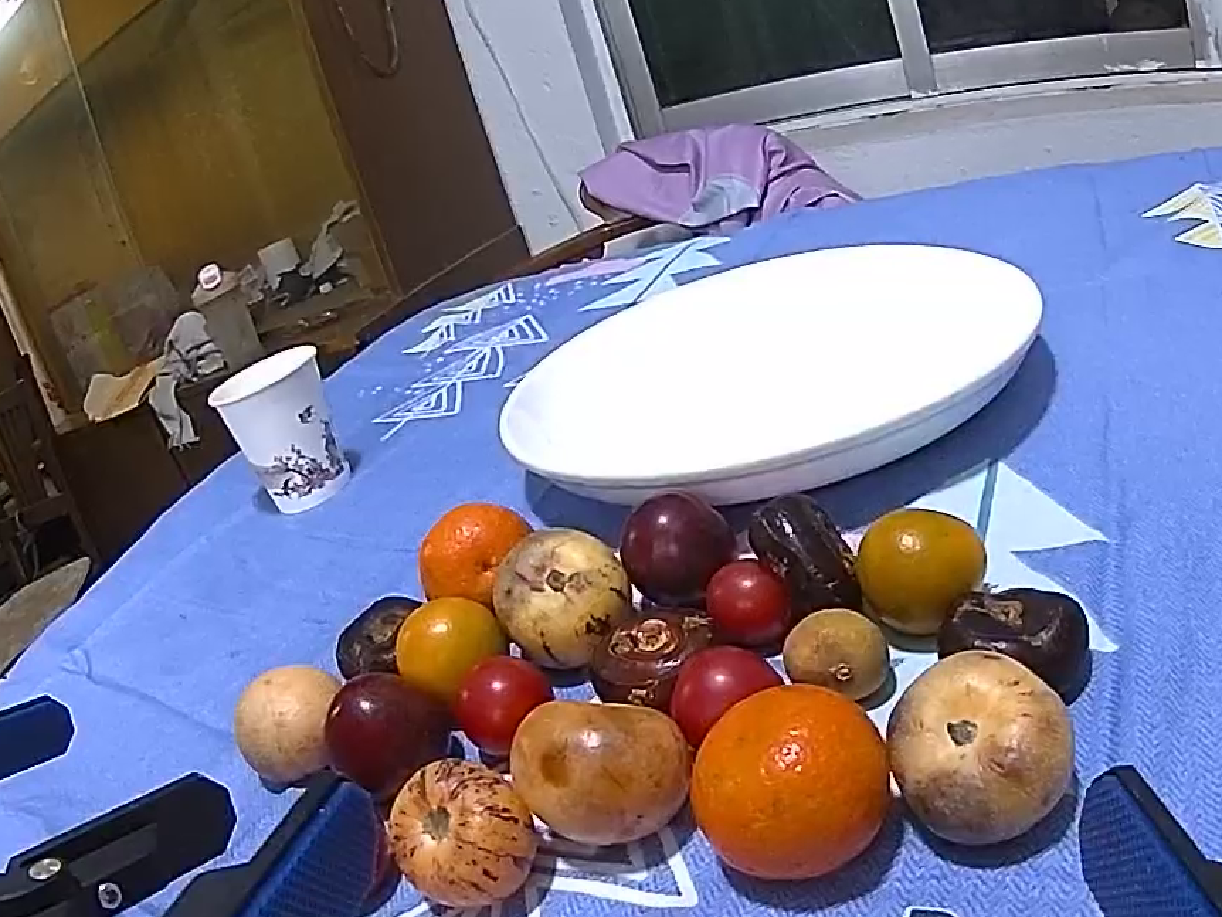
[request] If the striped fruit near (460, 831) stays put and the tan fruit near (977, 746) is nudged so they separate, which way is the tan fruit near (977, 746) nudged, left or right, as the camera sees it?
[reply] Right.
[request] Is the x-value of the tan fruit near (977, 746) larger than that of the striped fruit near (460, 831) in the image?
[reply] Yes.
